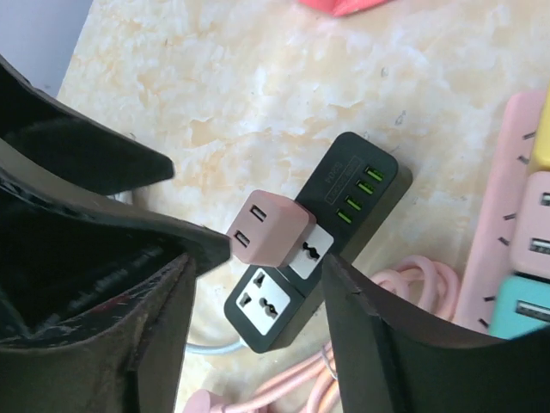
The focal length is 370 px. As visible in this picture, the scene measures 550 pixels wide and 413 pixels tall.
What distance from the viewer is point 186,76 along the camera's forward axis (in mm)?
385

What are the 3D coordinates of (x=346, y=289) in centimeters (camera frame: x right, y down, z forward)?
(2.1, 2.4, 10.7)

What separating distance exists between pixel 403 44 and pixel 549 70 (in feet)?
0.29

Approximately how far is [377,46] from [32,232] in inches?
9.90

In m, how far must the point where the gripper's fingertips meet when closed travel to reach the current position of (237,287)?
0.13

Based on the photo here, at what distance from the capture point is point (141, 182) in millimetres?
212

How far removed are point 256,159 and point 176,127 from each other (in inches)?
4.51

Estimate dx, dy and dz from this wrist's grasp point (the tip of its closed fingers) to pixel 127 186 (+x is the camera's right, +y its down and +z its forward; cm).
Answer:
(-7.7, -3.3, 5.9)

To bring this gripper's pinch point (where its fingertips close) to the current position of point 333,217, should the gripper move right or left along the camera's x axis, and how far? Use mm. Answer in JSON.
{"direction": "right", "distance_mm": 43}

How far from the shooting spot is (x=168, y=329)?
105 mm

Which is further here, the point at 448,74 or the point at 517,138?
the point at 448,74

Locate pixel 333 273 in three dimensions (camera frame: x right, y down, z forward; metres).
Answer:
(0.020, 0.023, 0.127)

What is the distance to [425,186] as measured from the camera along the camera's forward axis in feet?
0.78

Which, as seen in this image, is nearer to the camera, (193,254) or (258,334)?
(193,254)

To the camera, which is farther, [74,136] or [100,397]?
[74,136]

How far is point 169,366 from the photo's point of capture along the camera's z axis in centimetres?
10.8

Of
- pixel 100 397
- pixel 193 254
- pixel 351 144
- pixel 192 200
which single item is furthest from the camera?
pixel 192 200

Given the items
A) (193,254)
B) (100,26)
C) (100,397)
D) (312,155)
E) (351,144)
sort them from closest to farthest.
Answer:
(100,397) → (193,254) → (351,144) → (312,155) → (100,26)

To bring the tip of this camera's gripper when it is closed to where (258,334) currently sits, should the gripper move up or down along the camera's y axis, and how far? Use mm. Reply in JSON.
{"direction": "down", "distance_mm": 66}

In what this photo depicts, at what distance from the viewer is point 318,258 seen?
239 mm

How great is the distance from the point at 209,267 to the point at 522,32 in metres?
0.23

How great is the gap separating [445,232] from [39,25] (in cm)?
59.9

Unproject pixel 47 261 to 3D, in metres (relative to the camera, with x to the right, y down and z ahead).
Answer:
(-0.071, 0.017, 0.115)

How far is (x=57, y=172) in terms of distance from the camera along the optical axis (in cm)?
18.4

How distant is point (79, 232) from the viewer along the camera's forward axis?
11.7cm

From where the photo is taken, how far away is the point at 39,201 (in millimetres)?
95

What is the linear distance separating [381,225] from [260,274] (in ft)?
0.29
